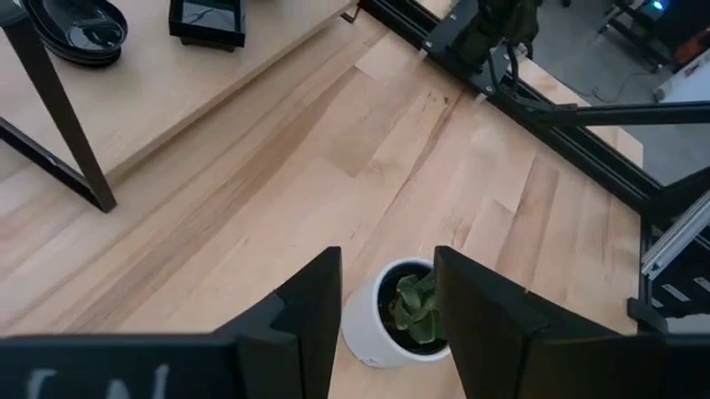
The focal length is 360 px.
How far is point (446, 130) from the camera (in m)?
0.473
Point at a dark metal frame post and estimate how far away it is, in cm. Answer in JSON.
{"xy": [90, 186], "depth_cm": 24.3}
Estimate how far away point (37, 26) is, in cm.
26.0
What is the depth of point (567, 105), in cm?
50.1
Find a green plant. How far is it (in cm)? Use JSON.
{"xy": [413, 305], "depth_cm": 24.9}
